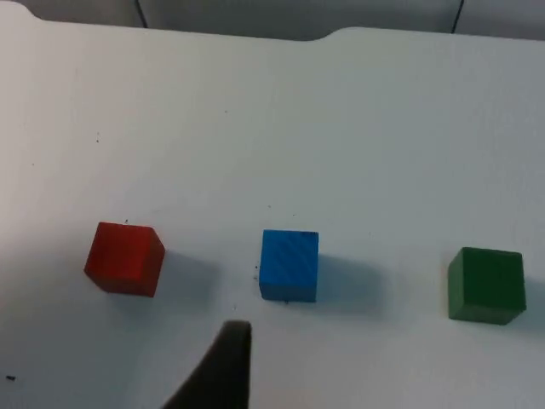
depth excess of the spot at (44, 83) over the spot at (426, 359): 17.1 cm
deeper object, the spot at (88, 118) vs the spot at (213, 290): the spot at (88, 118)
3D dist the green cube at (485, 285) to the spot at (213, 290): 23.7 cm
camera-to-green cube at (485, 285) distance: 42.3 cm
